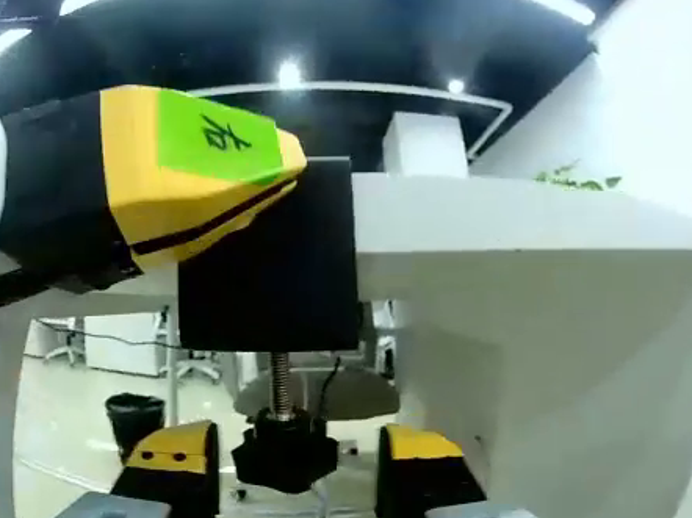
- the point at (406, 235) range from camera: 89 millimeters.
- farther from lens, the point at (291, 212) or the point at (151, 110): The point at (291, 212).
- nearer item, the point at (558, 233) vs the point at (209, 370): The point at (558, 233).
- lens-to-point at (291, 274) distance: 80 millimeters.
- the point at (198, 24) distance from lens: 2010 millimeters.
